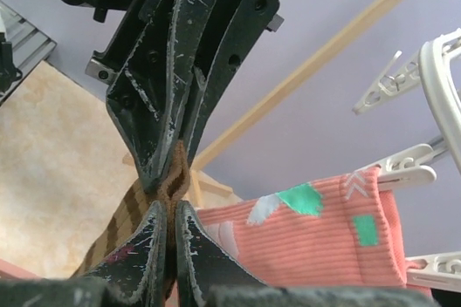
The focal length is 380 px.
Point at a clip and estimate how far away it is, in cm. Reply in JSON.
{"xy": [446, 266], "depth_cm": 25.3}
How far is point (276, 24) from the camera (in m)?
0.222
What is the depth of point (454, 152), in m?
0.229
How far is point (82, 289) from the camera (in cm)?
3.3
